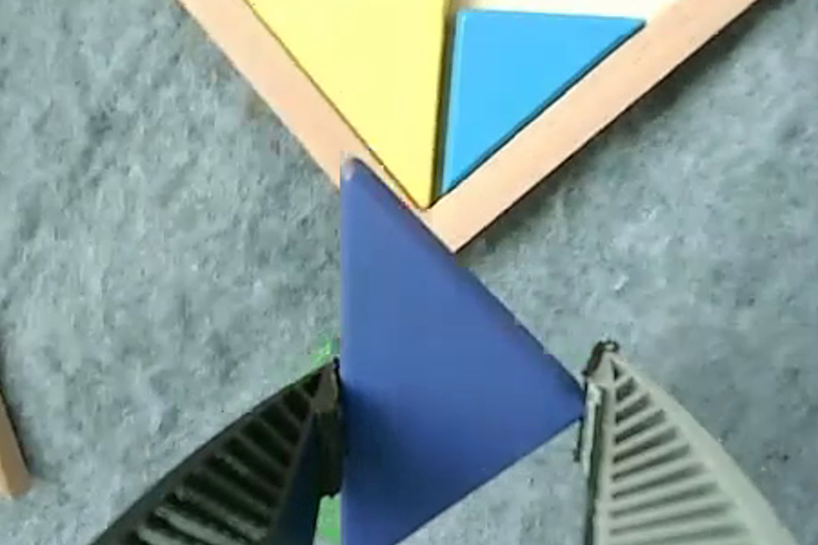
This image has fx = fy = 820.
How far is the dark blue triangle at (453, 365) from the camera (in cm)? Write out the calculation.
True size ≈ 3.2 cm
Edge pixels: (340, 367), (562, 365)
Size in the image = √((562 - 340)² + (367 - 365)²) = 222 px
Distance = focal length × true size / size in the image = 820 × 3.2 / 222 = 11.8 cm
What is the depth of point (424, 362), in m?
0.12
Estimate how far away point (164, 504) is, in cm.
9.5
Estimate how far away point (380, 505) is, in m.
0.12
